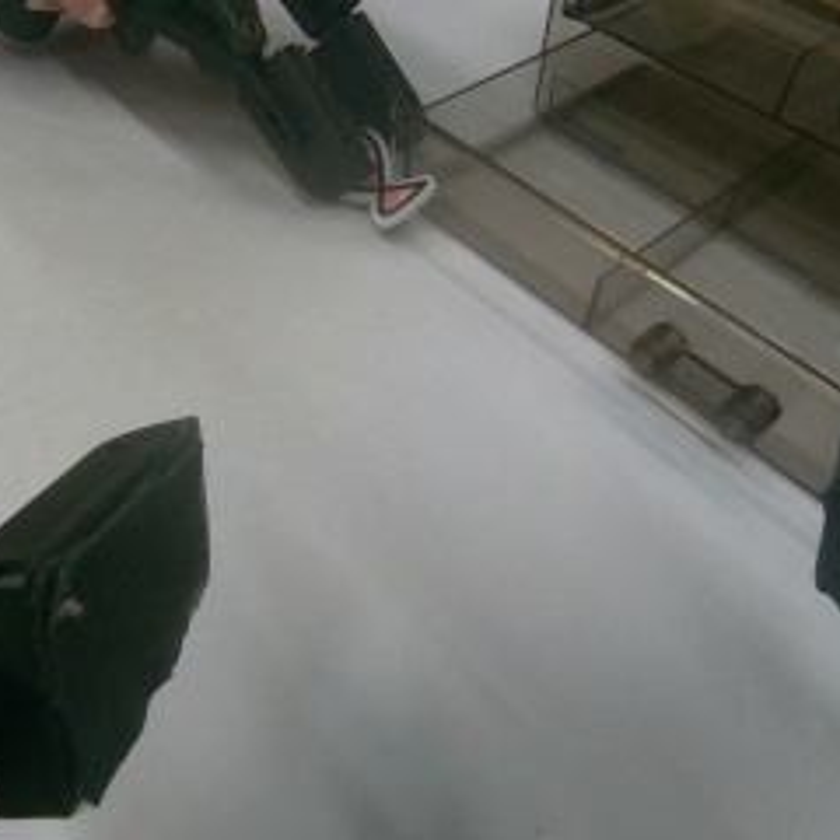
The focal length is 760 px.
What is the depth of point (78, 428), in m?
0.173
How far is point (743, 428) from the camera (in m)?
0.170
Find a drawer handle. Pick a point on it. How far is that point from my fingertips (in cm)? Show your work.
Where the fingertips would meet: pixel (496, 464), depth ≈ 11.2 cm
Drawer handle: pixel (743, 411), depth ≈ 16.9 cm
Forward = object depth − fingertip depth = 16.9 − 11.2 = 5.7 cm
Right of the fingertips ≈ 5.9 cm
Down from the fingertips ≈ -0.8 cm
Total distance = √(forward² + right² + down²) = √(5.7² + 5.9² + (-0.8)²) = 8.2 cm
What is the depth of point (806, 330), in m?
0.211
